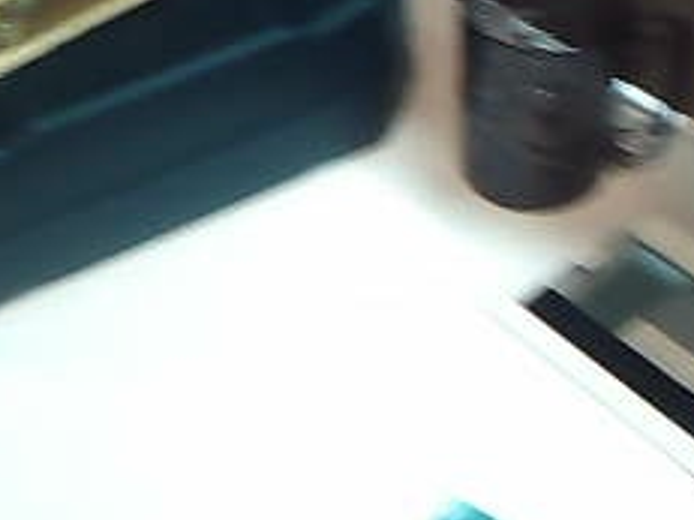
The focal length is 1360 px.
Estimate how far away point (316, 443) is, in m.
0.547
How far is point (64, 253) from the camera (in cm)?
60.6
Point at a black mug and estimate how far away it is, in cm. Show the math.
Position in the image: (572, 73)
Edge pixels: (464, 82), (683, 82)
Size in pixels = 683 − 464 = 219 px
True size ≈ 10.2 cm
Depth = focal length × true size / size in pixels = 1360 × 10.2 / 219 = 63.3 cm
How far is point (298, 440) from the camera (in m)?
0.548
